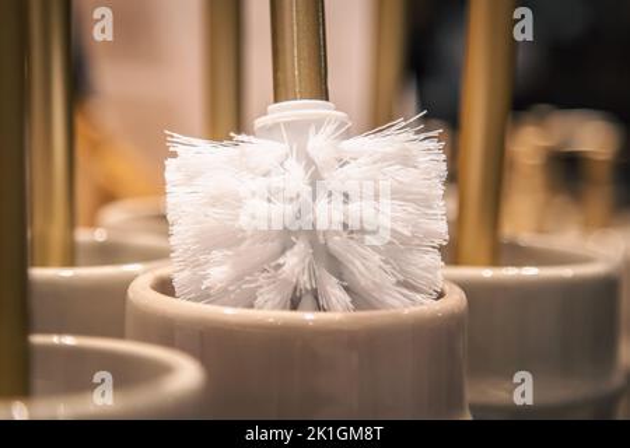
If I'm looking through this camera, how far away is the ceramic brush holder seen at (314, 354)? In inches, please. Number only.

15.0

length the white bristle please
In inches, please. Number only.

3.3

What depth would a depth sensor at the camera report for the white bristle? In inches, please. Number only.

15.9

